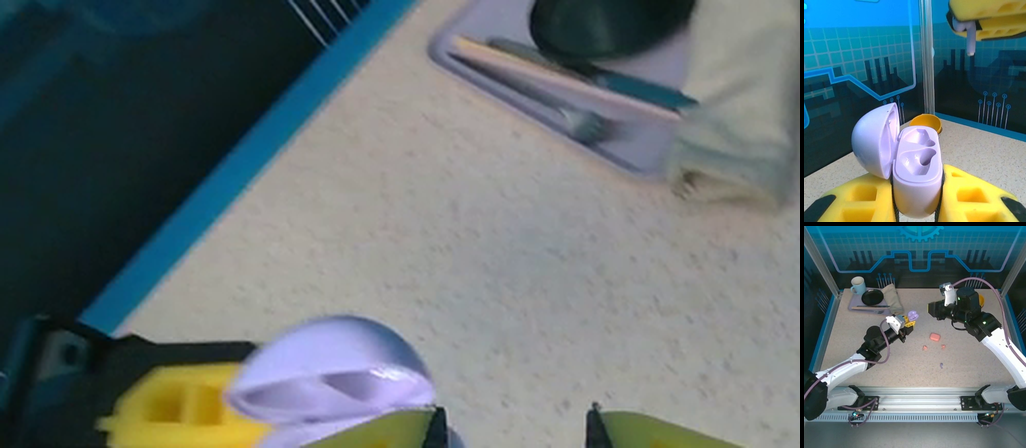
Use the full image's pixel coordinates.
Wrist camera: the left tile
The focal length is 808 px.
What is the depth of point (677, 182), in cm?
52.5
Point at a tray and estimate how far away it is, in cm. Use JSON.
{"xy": [504, 15], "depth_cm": 74.9}
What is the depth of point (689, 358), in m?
0.48
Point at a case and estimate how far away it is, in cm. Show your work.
Position in the image: (334, 375)
Endpoints: (232, 408), (412, 349)
Size in the image = √((412 − 232)² + (408 − 349)²) = 189 px
Actual size ≈ 4.0 cm
Depth = focal length × actual size ÷ size in the image = 808 × 4.0 ÷ 189 = 17.1 cm
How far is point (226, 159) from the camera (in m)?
0.80
